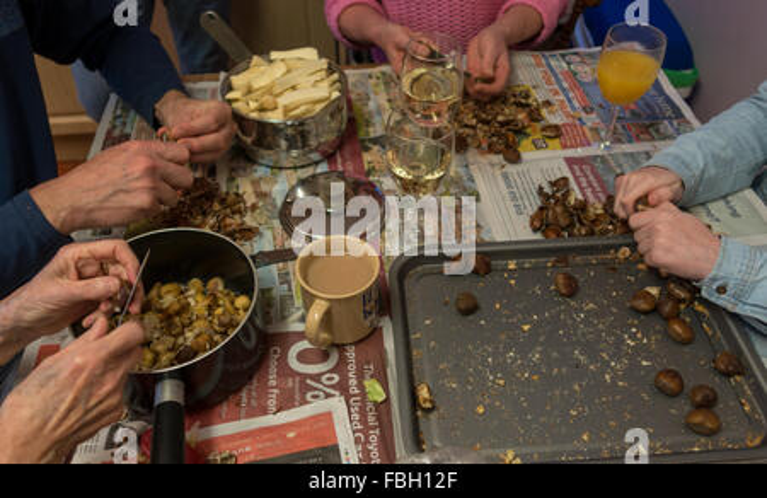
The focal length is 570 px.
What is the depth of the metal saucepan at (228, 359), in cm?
80.1
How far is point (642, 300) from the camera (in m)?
0.90
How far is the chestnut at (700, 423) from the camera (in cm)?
77.5
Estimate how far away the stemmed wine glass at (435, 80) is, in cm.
124.4
